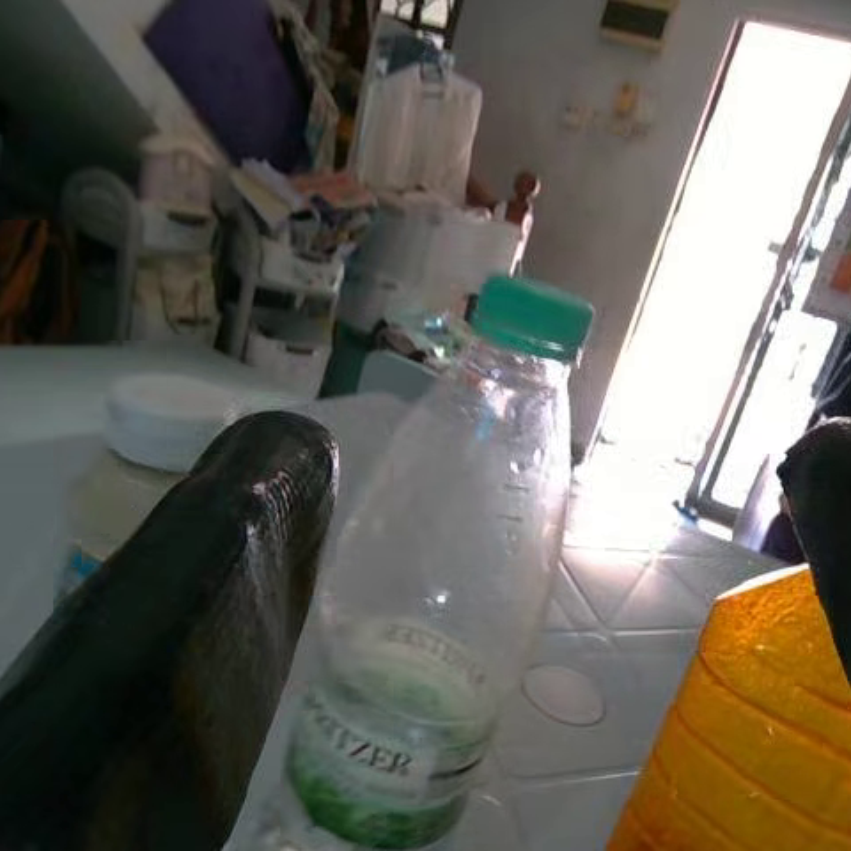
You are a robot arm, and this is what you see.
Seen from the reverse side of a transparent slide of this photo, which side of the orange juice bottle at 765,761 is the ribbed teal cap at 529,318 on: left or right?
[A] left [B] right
B
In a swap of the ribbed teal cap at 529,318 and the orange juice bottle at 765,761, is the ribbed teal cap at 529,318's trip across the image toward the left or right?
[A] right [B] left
A
